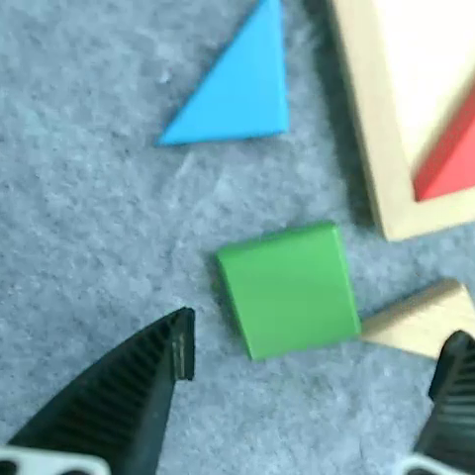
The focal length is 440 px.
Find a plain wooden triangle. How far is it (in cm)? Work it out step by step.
Pixel: (422, 319)
Opposite edges: (428, 357), (434, 283)
Size in pixels = sqrt((434 - 428)**2 + (357 - 283)**2) = 74 px
Real size ~ 2.3 cm
Distance from the camera = focal length * real size / size in pixels = 440 * 2.3 / 74 = 13.7 cm
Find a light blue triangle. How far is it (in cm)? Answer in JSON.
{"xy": [234, 88], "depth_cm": 11.3}
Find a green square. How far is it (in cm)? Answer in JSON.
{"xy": [290, 287], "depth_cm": 13.1}
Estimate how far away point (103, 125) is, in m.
0.12
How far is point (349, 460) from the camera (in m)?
0.16
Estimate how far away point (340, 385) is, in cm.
15.2
